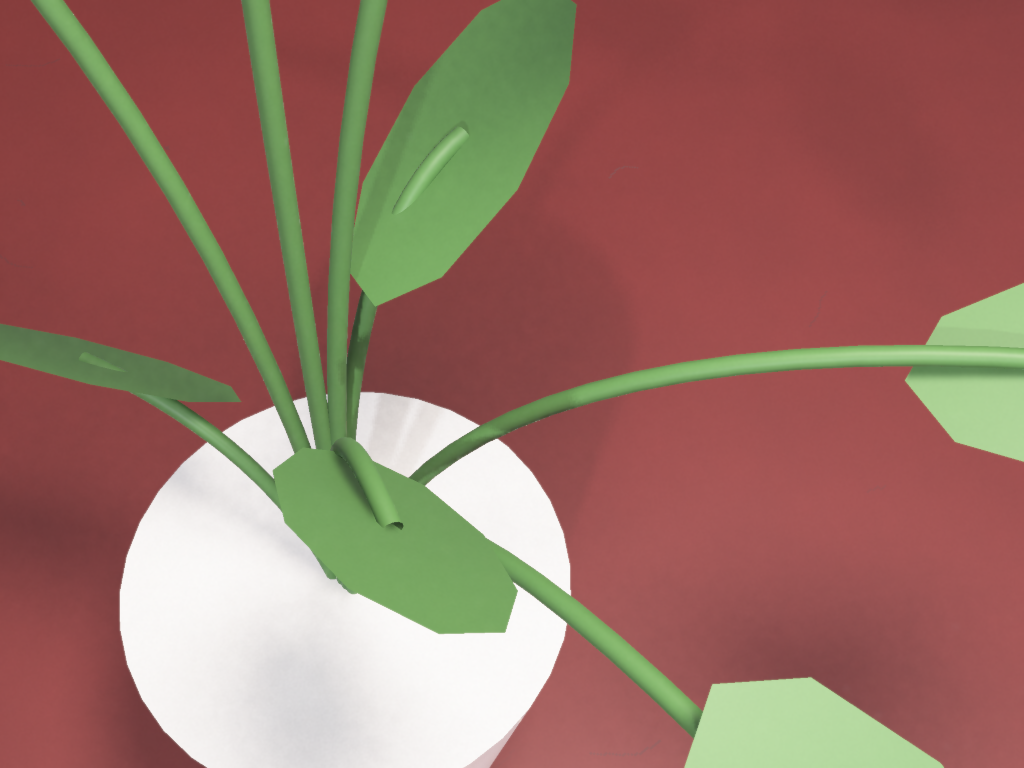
the point at x=466, y=412 distance to camera = 50.4 cm
closer to viewer the point at x=937, y=361 vs the point at x=376, y=87 = The point at x=937, y=361
camera-to-point at x=595, y=384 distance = 26.3 cm
the point at x=804, y=409 depth (from camera) = 50.9 cm
the point at x=379, y=255 depth estimate = 25.7 cm
Euclidean distance the point at x=937, y=361 to the point at x=595, y=384 = 6.4 cm
depth to the point at x=244, y=655 = 33.9 cm
